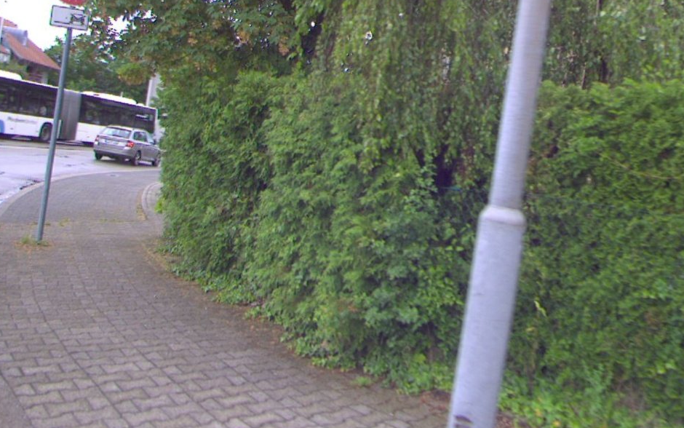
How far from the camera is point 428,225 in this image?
4.52 metres

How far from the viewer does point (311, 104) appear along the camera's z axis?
567cm

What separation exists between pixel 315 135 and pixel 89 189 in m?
13.5

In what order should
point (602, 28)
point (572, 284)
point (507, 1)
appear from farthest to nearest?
point (602, 28), point (507, 1), point (572, 284)

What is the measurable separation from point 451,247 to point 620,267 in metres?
1.32

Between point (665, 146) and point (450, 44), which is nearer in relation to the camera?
point (665, 146)

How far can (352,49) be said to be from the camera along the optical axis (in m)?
4.43

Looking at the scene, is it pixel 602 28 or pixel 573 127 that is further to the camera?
pixel 602 28

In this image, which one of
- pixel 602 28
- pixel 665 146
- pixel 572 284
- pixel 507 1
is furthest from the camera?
pixel 602 28

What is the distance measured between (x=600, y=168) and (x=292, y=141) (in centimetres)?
244

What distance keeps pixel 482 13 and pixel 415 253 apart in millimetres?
1905

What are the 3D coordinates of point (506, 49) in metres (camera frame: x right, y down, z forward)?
(1.22, -1.18, 5.18)

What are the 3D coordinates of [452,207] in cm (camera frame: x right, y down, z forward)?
(78, -4, 499)

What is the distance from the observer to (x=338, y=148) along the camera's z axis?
16.7 feet

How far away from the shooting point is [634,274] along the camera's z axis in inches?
155

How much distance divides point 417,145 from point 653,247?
5.21 feet

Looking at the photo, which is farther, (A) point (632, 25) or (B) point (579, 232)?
(A) point (632, 25)

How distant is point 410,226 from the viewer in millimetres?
4467

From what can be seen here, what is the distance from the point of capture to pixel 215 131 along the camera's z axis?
7042 mm

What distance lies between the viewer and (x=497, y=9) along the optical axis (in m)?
5.21

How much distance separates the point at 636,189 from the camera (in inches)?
159

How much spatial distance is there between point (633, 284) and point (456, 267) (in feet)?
3.78

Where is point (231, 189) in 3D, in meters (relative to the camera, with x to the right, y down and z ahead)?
(-1.02, -0.23, 6.95)
